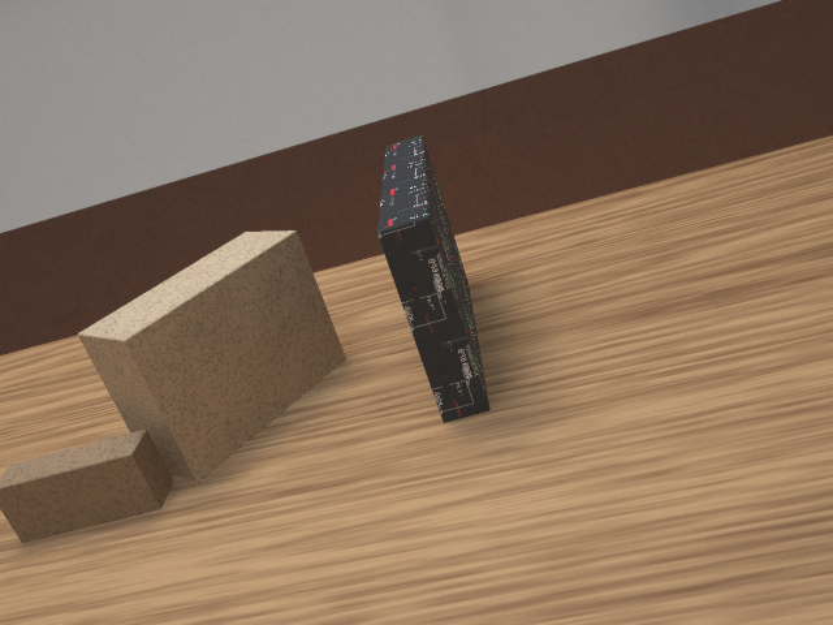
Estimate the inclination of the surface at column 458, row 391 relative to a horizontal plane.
90 degrees

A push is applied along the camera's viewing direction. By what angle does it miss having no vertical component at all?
24 degrees

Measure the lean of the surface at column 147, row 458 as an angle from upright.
0 degrees

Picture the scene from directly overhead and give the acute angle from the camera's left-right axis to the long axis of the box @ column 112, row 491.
2 degrees

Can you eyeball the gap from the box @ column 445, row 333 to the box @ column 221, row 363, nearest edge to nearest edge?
2.9 in

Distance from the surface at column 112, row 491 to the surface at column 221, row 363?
4.2 in

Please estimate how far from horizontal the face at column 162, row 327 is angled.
89 degrees

